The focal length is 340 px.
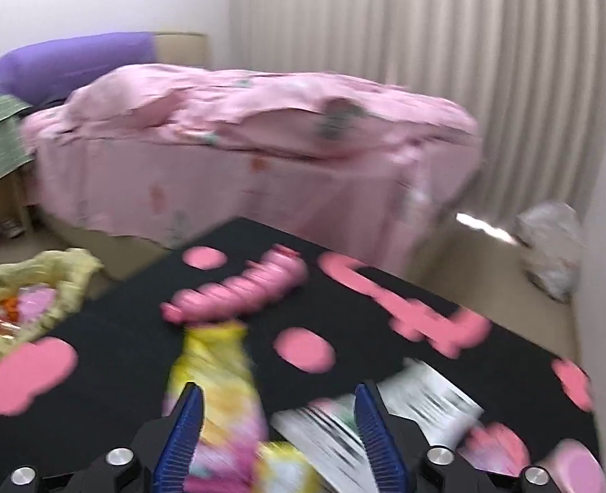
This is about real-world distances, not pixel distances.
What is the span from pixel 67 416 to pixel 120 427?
43mm

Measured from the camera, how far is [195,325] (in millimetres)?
278

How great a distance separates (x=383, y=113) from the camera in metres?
0.572

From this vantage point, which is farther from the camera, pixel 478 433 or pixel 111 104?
pixel 111 104

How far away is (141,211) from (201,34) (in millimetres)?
2258

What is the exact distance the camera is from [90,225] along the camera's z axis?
104.7 centimetres

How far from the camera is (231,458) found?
0.565 ft

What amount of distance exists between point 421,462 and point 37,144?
176.5cm

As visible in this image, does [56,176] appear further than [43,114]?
No

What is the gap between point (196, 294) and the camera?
0.288 meters

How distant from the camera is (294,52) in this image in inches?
92.57

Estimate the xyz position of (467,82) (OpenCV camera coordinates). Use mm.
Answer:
(1013, -1047, 1785)

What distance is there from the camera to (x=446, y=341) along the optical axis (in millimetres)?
325

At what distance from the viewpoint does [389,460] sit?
0.074 metres

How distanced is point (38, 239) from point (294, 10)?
2.318 metres

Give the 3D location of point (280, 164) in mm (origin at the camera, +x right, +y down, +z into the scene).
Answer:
(-34, -129, 529)

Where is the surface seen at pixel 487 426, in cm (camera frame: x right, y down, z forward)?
(16.3, 14.6, 23.6)

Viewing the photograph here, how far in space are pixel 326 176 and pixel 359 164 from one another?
6.0cm

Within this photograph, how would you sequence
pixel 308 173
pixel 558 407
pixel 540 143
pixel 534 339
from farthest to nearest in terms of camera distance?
pixel 540 143 → pixel 534 339 → pixel 308 173 → pixel 558 407

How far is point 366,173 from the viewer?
510 millimetres

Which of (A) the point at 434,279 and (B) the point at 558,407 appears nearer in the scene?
(B) the point at 558,407

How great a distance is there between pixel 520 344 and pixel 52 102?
7.316 ft

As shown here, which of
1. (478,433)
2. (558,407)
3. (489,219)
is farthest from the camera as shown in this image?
(489,219)
